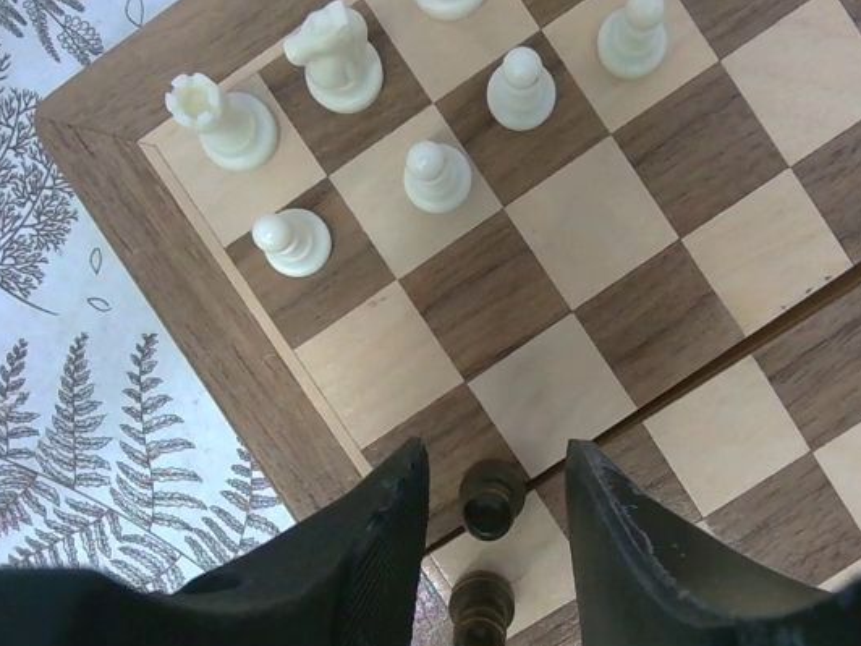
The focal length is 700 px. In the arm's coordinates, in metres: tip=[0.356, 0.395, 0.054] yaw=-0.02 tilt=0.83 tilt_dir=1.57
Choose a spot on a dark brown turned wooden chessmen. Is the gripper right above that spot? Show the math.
Dark brown turned wooden chessmen: pixel (483, 595)
Going straight down, the gripper lands at: (501, 439)
Error right in the image ≈ -0.004 m
Error up in the image ≈ -0.036 m
Image right, in the arm's axes = (cos(yaw), sin(yaw)) = (cos(-0.02), sin(-0.02)) = (1.000, -0.020)
Image up, in the arm's axes = (-sin(yaw), cos(yaw)) = (0.020, 1.000)
Move = error right · image right + error up · image up = -0.004 · (1.000, -0.020) + (-0.036) · (0.020, 1.000) = (-0.005, -0.036) m
Goal = tip + move = (0.356, 0.395) + (-0.005, -0.036) = (0.351, 0.359) m
Distance to move = √((-0.005)² + (-0.036)²) = 0.036 m
Lined up (within 0.02 m)? 0.036 ≥ 0.02, so no
